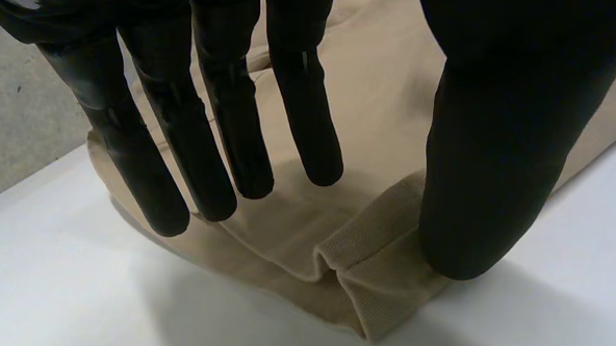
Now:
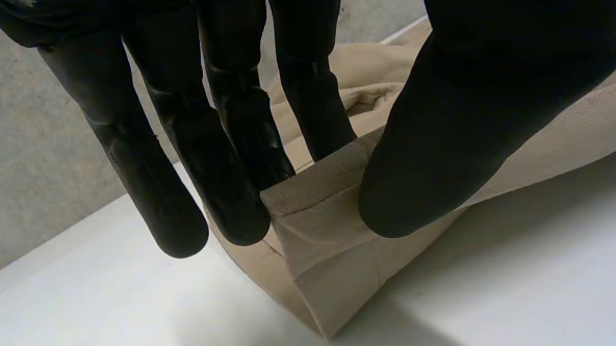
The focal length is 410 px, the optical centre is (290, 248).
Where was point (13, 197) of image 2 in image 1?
out of view
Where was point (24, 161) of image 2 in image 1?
out of view
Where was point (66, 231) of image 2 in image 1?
out of view
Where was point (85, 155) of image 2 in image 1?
out of view
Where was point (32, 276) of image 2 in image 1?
out of view
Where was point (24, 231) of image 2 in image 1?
out of view
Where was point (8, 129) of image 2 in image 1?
out of view
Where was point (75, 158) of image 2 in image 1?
out of view
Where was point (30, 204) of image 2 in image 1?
out of view
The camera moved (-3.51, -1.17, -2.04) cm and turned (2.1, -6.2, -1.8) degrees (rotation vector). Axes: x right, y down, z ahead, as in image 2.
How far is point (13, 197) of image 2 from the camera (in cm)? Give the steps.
Same point in image 1: out of view, so can't triangulate
Estimated depth: about 59.0 cm
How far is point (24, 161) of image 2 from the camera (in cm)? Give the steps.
Same point in image 1: out of view, so can't triangulate
Estimated depth: about 58.1 cm
